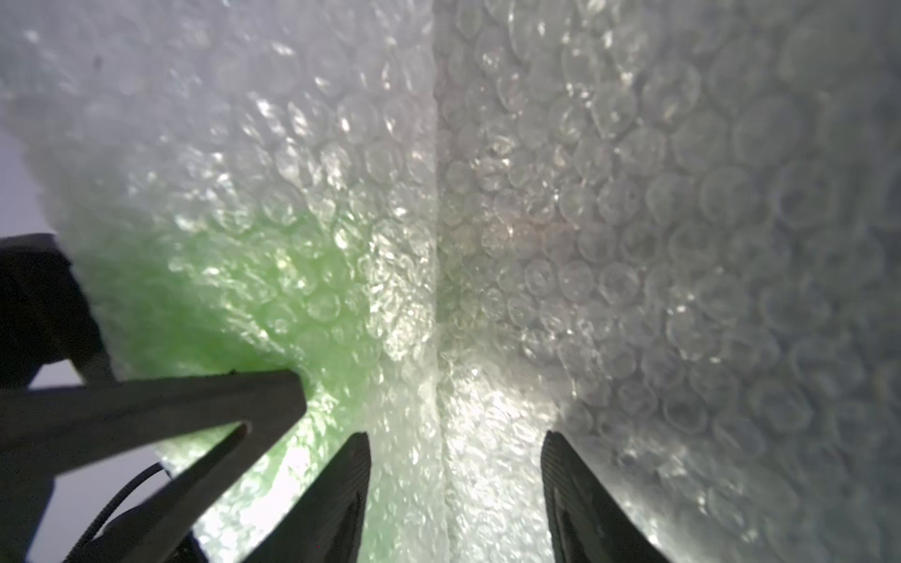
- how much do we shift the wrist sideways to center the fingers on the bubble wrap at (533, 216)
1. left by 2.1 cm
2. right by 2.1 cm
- 2
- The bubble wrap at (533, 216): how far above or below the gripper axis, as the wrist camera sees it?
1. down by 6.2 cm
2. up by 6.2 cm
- 2
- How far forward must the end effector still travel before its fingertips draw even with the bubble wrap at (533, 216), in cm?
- 2.2 cm.
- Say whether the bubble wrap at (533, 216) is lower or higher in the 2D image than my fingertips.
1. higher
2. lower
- 1
